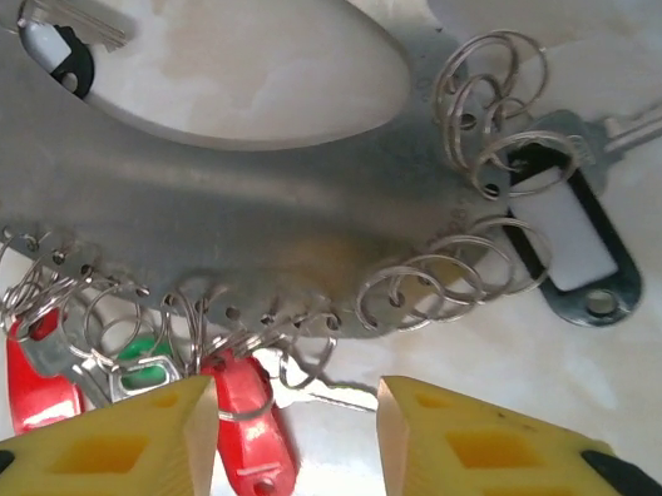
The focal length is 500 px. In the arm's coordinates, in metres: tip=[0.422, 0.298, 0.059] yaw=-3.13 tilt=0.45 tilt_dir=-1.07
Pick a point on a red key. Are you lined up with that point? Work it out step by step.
Red key: pixel (260, 461)
Going straight down, the gripper lands at: (333, 329)
Gap right in the picture ≈ -0.021 m
Gap up in the picture ≈ -0.039 m
Picture right, in the arm's axes = (cos(yaw), sin(yaw)) = (cos(-3.13), sin(-3.13)) = (-1.000, -0.012)
Picture up, in the arm's axes = (-sin(yaw), cos(yaw)) = (0.012, -1.000)
Move = gap right × picture right + gap up × picture up = -0.021 × (-1.000, -0.012) + (-0.039) × (0.012, -1.000) = (0.021, 0.039) m
New position = tip + move = (0.422, 0.298) + (0.021, 0.039) = (0.443, 0.337) m
Length of the move = √(0.021² + 0.039²) = 0.044 m
Lined up (within 0.02 m)? 0.044 ≥ 0.02, so no
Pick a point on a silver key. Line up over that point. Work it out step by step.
Silver key: pixel (45, 6)
Going straight down, the gripper lands at: (333, 329)
Gap right in the picture ≈ -0.086 m
Gap up in the picture ≈ 0.095 m
Picture right, in the arm's axes = (cos(yaw), sin(yaw)) = (cos(-3.13), sin(-3.13)) = (-1.000, -0.012)
Picture up, in the arm's axes = (-sin(yaw), cos(yaw)) = (0.012, -1.000)
Move = gap right × picture right + gap up × picture up = -0.086 × (-1.000, -0.012) + 0.095 × (0.012, -1.000) = (0.087, -0.094) m
New position = tip + move = (0.422, 0.298) + (0.087, -0.094) = (0.509, 0.204) m
Length of the move = √(0.087² + (-0.094)²) = 0.128 m
Lined up before moving (within 0.02 m)? 0.128 ≥ 0.02, so no
